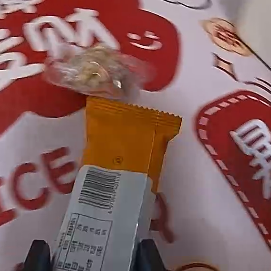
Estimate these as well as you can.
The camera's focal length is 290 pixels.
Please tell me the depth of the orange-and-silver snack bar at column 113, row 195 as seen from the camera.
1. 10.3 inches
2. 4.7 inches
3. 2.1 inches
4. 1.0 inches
2
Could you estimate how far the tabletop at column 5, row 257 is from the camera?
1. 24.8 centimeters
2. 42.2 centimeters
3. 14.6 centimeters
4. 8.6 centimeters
3
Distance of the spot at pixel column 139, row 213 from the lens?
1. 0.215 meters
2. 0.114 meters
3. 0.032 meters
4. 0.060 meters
2
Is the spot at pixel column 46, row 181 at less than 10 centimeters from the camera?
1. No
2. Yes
1
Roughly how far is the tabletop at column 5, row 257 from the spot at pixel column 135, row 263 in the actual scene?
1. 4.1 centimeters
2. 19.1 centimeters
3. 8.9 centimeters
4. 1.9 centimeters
3
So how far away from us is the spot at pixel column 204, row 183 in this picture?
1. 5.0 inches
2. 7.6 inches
2
